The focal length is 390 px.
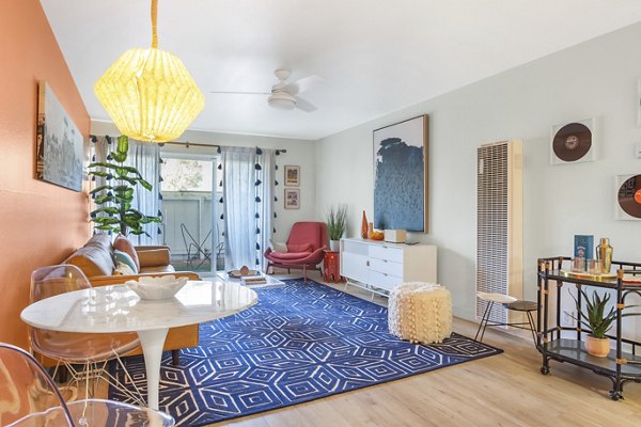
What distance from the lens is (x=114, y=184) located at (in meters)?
5.85

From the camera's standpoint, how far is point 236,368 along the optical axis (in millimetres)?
2795

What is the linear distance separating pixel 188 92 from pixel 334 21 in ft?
4.38

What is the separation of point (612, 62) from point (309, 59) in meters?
2.32

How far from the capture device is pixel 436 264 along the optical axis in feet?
14.5

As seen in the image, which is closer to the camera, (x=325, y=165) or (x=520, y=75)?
(x=520, y=75)

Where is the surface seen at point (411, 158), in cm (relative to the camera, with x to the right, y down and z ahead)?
(113, -68, 481)

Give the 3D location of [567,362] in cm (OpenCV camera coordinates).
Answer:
(168, 101, 264)

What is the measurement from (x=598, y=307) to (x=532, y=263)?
2.75 ft

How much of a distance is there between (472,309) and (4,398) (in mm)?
3890

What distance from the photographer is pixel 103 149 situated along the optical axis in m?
5.77

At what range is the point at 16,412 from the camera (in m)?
1.04

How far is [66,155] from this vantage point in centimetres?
347

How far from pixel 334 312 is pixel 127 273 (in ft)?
7.32

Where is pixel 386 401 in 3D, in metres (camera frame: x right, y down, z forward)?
(0.39, 1.13, 2.33)

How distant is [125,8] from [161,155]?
4.03m

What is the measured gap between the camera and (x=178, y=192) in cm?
657

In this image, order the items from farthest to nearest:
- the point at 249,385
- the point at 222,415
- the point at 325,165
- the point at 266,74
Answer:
the point at 325,165 > the point at 266,74 > the point at 249,385 > the point at 222,415

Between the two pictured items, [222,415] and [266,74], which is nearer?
[222,415]

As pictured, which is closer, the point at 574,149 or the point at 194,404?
the point at 194,404

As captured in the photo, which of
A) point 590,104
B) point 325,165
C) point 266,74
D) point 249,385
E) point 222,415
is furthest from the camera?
point 325,165

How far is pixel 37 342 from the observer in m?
1.83

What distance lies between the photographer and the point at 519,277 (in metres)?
3.47
